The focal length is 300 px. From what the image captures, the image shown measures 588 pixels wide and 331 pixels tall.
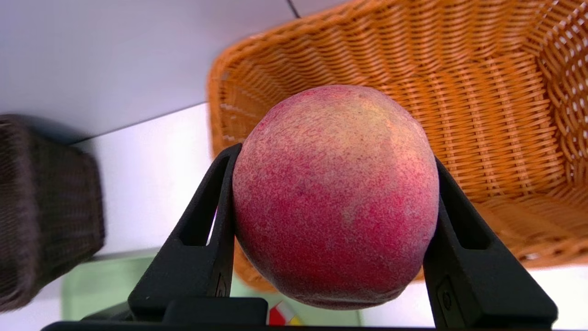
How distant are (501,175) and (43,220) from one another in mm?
432

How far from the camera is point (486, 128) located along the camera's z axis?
24.8 centimetres

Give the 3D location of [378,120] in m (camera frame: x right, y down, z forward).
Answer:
(0.024, -0.014, 0.086)

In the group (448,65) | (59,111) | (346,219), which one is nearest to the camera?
(346,219)

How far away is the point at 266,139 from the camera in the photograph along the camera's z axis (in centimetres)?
9.1

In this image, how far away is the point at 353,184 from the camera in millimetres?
79

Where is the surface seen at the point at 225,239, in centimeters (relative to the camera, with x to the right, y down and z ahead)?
(-2.1, 2.1, 8.8)

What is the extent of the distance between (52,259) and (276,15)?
1.078 feet

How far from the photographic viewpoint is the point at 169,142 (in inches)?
14.86

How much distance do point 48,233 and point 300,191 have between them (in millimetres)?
346

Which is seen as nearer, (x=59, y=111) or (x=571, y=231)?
(x=571, y=231)

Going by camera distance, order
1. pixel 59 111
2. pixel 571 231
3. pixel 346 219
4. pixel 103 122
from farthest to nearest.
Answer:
pixel 103 122 → pixel 59 111 → pixel 571 231 → pixel 346 219

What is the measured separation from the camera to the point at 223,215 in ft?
0.293

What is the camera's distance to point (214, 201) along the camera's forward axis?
102 millimetres

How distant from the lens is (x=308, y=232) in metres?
0.082

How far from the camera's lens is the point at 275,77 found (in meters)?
0.279

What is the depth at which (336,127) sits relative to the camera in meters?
0.085

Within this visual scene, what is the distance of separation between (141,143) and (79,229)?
0.125 m

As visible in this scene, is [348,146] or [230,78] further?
[230,78]

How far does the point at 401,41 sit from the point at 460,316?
0.223m

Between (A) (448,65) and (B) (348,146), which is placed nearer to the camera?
(B) (348,146)

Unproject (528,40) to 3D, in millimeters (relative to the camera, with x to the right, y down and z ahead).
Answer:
(186, -102, 236)

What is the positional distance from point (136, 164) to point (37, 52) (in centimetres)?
17.6
